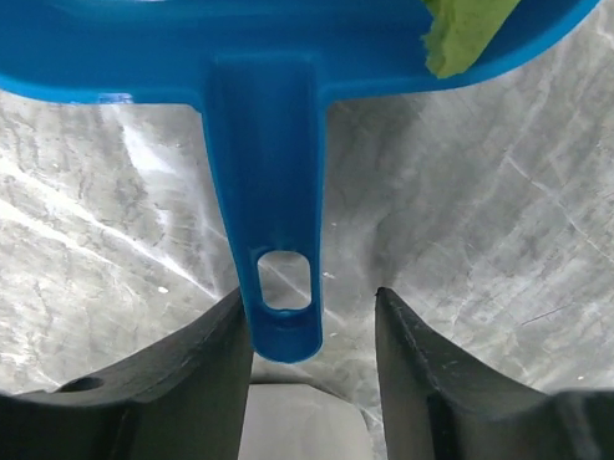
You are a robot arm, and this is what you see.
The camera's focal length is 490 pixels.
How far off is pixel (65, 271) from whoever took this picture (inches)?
Measured from the camera, pixel (65, 271) is 5.7 inches away.
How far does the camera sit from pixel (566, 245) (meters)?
From the viewpoint of this photo, pixel (566, 245) is 0.141 meters away.
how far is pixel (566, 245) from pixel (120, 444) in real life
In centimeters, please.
Between pixel (120, 444) and pixel (566, 245), the distance is 13.1 centimeters.
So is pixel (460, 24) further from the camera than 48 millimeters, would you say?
Yes
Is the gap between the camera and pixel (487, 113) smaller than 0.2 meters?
Yes
